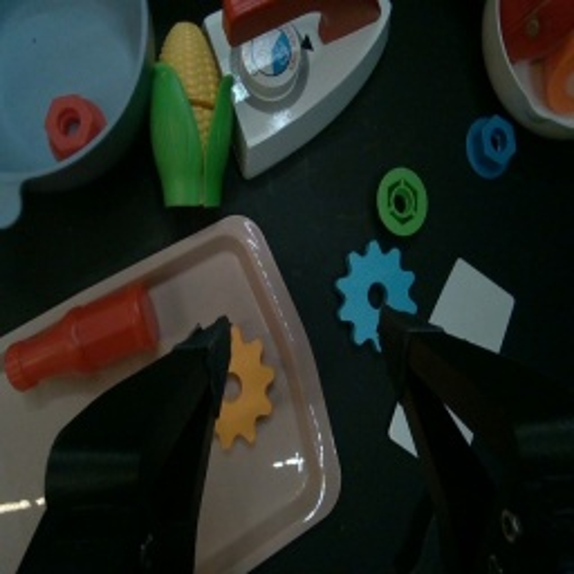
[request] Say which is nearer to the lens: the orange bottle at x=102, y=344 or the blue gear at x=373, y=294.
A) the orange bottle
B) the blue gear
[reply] A) the orange bottle
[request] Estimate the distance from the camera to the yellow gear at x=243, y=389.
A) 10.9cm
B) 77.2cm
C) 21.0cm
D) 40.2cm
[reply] C) 21.0cm
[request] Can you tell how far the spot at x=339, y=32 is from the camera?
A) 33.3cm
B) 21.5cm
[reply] B) 21.5cm
